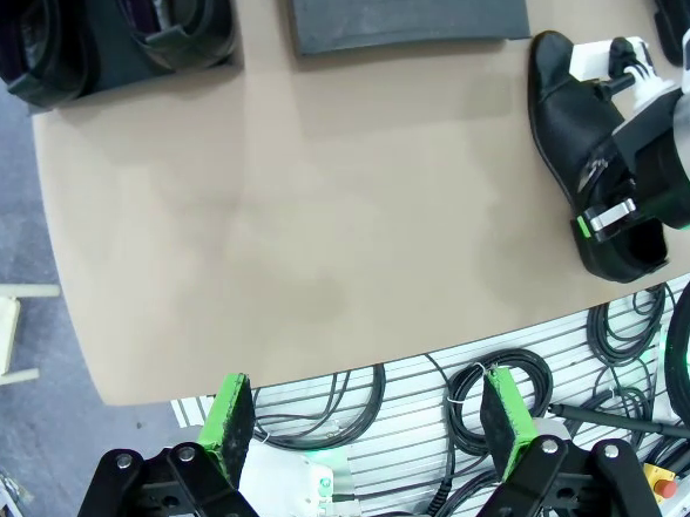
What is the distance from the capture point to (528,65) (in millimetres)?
392

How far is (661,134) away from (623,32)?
0.983 feet

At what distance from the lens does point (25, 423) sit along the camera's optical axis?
1332mm

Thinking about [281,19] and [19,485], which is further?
[19,485]

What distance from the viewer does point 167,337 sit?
414mm

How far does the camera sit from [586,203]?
349mm

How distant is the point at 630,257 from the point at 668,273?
0.580 ft

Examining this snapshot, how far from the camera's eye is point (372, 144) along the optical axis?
1.306 ft

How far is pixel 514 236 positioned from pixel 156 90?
398mm

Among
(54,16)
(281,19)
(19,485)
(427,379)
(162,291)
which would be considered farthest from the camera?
(19,485)

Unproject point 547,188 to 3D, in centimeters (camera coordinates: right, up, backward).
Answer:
(21.6, 7.6, -41.5)

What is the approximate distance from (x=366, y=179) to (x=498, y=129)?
5.80 inches

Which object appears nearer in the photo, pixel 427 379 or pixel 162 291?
pixel 162 291

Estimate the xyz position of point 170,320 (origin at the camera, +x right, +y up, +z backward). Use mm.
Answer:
(-181, -64, -412)

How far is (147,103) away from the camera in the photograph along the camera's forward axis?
0.378 meters

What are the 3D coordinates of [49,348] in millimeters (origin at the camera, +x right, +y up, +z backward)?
(-1104, -333, -1290)

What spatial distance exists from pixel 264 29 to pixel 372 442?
568 mm

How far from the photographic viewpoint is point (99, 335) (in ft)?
1.345

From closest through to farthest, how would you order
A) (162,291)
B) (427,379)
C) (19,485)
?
(162,291)
(427,379)
(19,485)

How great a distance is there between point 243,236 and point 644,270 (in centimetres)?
39.8

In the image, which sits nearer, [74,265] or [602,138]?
[602,138]

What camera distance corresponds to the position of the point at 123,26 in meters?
0.295

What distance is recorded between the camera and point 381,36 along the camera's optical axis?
0.326 metres
